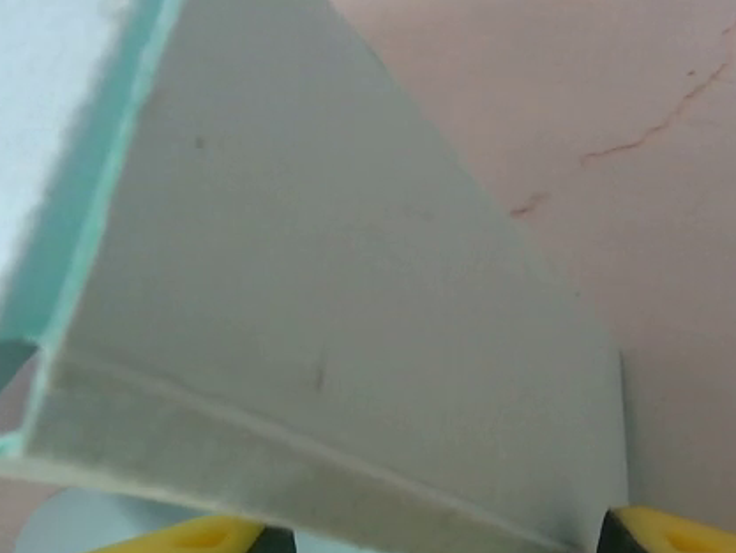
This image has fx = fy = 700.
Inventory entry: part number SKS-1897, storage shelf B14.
Operator: What move in the plane at right angles to the fingers makes the tool tip face the thin crack at (722, 43) head-on? (in centimeters)
Robot: right: 5.2 and up: 5.5
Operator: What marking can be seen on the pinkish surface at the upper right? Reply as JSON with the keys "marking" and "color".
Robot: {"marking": "thin, jagged, broken line like a crack", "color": "reddish brown"}
Operator: How much more must the gripper move forward for its fingers to be level with the thin crack at (722, 43)? (in centimeters) Number only.
Robot: 7.0
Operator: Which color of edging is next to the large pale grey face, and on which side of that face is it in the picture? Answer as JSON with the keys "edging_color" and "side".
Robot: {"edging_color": "turquoise", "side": "left"}
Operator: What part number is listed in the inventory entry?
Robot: The part number listed is SKS-1897.
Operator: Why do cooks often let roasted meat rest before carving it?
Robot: Resting helps the meat hold on to more of its juices when it is cut.
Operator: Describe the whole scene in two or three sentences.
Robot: A large pale grey-white object with flat faces and a light turquoise edge fills much of the view, seen from very close. Behind it is a plain pinkish surface. Two yellow and black gripper tips show at the bottom of the picture.
